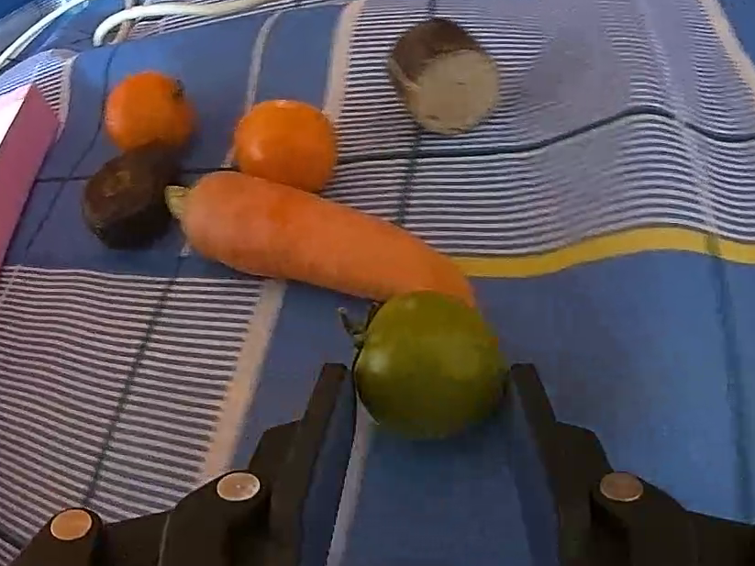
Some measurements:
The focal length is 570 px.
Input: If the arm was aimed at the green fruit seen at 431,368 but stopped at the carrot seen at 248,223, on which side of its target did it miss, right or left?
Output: left
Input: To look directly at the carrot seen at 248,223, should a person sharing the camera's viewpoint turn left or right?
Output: left
